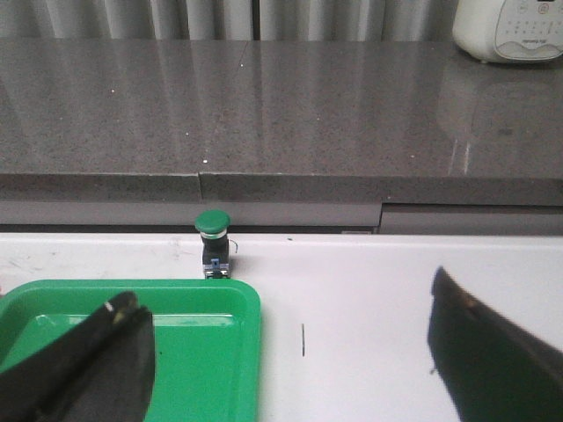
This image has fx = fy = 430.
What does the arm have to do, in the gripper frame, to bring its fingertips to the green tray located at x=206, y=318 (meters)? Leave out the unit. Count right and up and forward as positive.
(-0.080, -0.201, 0.280)

